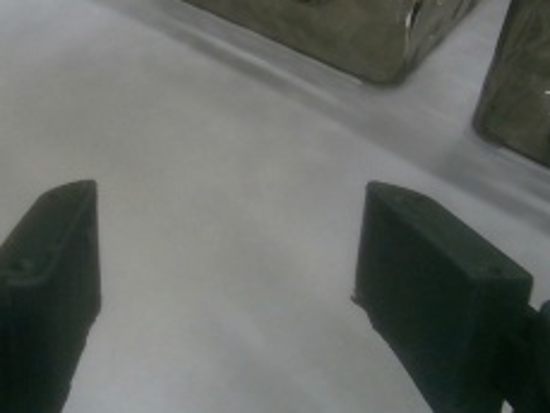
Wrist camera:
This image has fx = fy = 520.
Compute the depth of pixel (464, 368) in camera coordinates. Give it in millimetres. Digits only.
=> 78
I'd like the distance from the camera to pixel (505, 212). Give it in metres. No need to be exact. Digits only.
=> 0.19
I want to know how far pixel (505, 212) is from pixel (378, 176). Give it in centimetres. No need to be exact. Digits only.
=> 4
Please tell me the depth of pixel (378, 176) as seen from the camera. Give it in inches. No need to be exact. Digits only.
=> 8
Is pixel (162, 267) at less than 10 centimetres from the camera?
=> no
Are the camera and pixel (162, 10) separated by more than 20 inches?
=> no
